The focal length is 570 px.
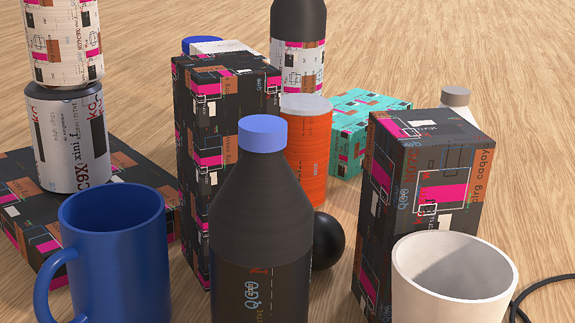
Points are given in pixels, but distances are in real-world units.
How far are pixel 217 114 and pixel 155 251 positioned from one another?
11.5 cm

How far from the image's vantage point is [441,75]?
115.1 centimetres

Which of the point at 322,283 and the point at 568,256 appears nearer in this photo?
the point at 322,283

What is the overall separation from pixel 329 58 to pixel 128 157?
0.67 metres

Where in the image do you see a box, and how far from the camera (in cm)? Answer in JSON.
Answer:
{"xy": [414, 191], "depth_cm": 40.4}

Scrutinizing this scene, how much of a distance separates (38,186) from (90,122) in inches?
3.99

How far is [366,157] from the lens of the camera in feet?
1.51

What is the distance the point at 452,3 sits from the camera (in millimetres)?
1917

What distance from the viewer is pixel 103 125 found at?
583mm

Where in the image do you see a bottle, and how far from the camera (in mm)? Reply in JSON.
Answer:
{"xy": [260, 232], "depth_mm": 339}

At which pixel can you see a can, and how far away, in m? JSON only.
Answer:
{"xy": [68, 137], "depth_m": 0.555}

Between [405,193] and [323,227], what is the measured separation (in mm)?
132

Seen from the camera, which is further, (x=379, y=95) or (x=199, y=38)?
(x=379, y=95)

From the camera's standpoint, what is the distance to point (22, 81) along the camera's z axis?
3.360 ft

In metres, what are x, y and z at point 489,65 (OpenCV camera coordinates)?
(0.440, -0.210, 1.234)

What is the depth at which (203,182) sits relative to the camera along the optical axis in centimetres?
46.2

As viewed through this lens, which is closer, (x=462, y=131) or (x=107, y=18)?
(x=462, y=131)

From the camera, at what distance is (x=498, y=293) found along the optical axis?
391 millimetres

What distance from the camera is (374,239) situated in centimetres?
45.5

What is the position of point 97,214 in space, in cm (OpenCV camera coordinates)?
(-15.7, 4.4, 46.8)
